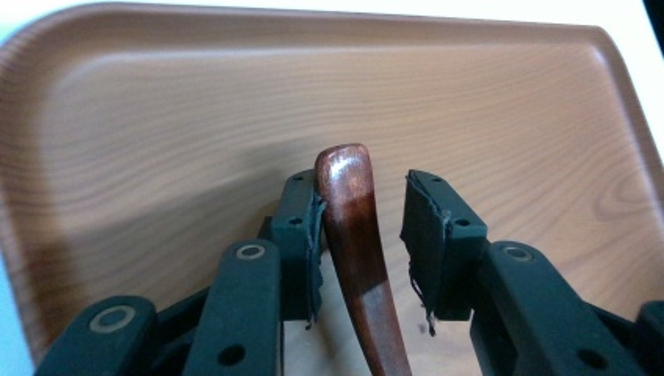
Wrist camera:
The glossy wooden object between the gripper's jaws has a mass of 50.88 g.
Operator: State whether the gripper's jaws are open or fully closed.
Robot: Open, with a gap between them
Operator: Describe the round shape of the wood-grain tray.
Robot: The wood-grain tray isn't round; it has straight sides with rounded corners.
Operator: How much distance separates the camera from the spot at (99,86)? Roughly is fine.
Robot: 88mm
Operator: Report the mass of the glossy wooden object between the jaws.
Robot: The glossy wooden object has a mass of 50.88 g.
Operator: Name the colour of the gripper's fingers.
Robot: The gripper's fingers are black.
Operator: How far away does the handle @ (353,227) sit from the point where this was shot? Roughly is fine.
Robot: 87mm
Operator: Quick one: depth of the spot at (133,129)? Roughly is fine.
Robot: 90mm
